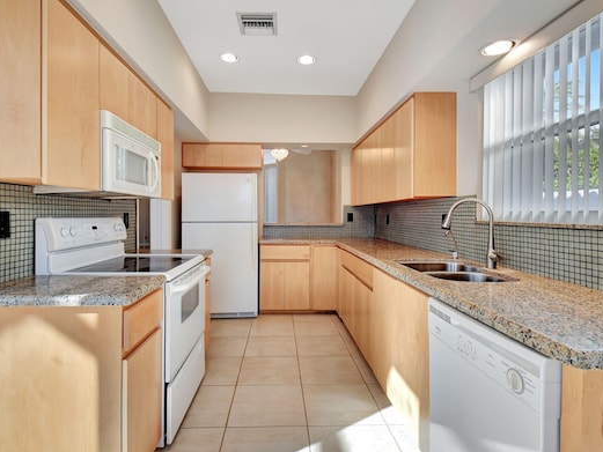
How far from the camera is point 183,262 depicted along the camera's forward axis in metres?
2.01

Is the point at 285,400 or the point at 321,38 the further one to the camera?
the point at 321,38

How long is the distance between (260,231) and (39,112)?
3.17 m

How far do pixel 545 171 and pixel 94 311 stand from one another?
2.10m

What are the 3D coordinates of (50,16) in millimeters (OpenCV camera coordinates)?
(-912, -760, 1184)

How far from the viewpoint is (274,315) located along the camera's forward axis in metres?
3.82

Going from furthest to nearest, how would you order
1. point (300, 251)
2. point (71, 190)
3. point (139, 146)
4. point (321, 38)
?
point (300, 251) > point (321, 38) > point (139, 146) > point (71, 190)

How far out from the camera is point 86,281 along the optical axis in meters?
1.41

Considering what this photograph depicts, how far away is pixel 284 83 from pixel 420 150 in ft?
5.72

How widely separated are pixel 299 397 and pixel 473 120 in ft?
7.11

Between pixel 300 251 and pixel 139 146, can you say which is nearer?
pixel 139 146

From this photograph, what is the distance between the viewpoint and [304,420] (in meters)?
1.89

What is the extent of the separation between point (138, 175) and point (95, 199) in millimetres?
511

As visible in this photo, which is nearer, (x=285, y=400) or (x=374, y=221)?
(x=285, y=400)

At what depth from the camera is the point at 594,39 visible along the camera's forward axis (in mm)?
1393

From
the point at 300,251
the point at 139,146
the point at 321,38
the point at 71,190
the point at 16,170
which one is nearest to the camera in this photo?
the point at 16,170

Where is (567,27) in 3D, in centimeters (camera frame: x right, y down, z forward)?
(108, -81, 138)

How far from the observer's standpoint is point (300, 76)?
3251 millimetres

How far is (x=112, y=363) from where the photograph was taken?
1184 millimetres

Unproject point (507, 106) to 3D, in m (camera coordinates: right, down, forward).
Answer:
(1.19, -0.69, 1.95)

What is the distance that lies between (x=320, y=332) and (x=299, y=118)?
2333mm

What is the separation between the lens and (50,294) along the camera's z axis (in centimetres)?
118

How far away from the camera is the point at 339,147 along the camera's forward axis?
4106mm
